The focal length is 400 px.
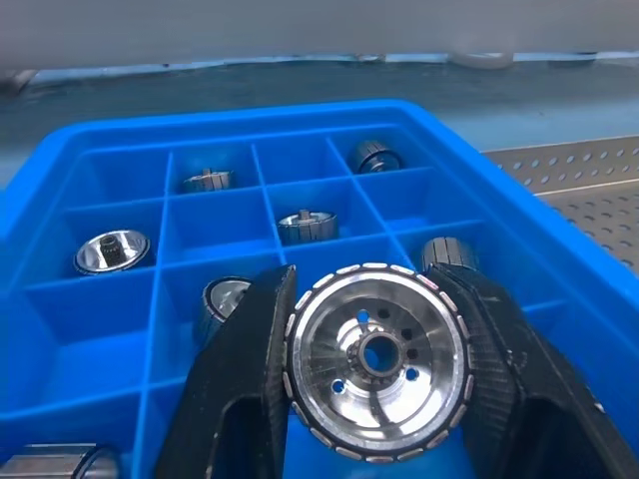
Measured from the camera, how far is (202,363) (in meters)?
0.065

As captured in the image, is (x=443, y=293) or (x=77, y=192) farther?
(x=77, y=192)

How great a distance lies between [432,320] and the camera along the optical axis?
0.080 metres

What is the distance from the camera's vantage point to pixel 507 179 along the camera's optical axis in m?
0.191

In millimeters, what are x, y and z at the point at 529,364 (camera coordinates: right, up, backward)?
(34, -20, -63)

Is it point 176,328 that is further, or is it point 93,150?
point 93,150

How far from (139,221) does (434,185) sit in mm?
165

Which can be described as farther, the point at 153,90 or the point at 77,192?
the point at 153,90

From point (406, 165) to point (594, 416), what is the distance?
0.215 metres

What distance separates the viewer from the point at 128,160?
9.27 inches

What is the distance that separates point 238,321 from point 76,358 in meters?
0.128

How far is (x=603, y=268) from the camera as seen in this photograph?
138mm

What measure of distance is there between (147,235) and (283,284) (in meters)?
0.143

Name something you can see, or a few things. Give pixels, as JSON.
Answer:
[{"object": "metal roller", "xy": [378, 355]}]

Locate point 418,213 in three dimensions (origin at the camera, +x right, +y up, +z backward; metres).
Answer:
(0.061, 0.018, -0.241)

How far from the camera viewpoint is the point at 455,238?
19.0 centimetres

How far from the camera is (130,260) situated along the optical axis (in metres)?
0.181

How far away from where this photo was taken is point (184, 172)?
0.798 feet
